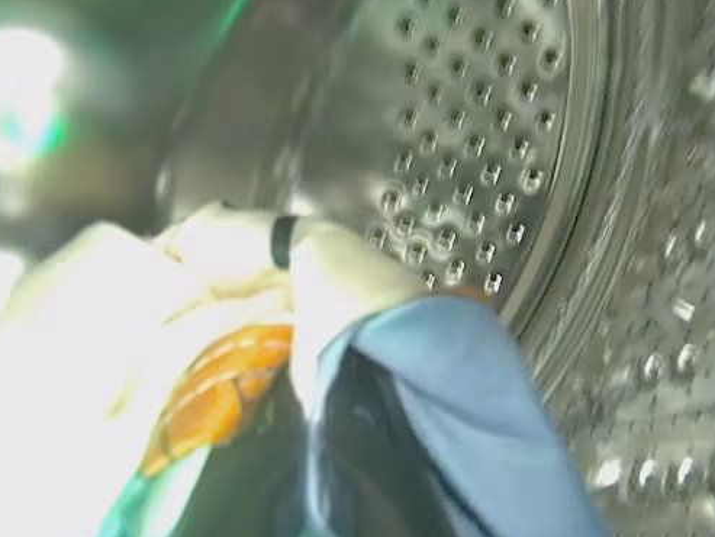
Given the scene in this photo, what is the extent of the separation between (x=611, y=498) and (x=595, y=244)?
11.0cm

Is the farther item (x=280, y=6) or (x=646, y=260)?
(x=646, y=260)

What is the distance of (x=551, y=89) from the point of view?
12.43 inches

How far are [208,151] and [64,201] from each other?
0.056m

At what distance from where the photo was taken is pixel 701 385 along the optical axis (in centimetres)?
27.6

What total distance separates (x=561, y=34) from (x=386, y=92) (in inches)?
3.27

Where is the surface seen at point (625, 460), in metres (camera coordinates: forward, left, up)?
(0.297, -0.107, -0.077)

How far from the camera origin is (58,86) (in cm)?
24.1

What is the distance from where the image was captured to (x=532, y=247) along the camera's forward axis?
340mm

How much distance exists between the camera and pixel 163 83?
249mm

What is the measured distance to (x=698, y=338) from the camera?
0.926ft

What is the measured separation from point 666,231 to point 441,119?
0.106m

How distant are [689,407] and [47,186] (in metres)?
0.254

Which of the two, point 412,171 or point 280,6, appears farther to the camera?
point 412,171

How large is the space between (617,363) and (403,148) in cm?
13.2

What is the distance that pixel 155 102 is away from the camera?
0.823ft

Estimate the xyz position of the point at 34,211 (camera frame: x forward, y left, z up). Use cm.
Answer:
(25.8, 12.0, 2.1)

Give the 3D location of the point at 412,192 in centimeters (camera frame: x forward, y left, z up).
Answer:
(31.9, -2.4, 3.4)

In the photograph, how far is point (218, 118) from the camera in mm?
260

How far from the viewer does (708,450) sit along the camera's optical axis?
26.6 cm
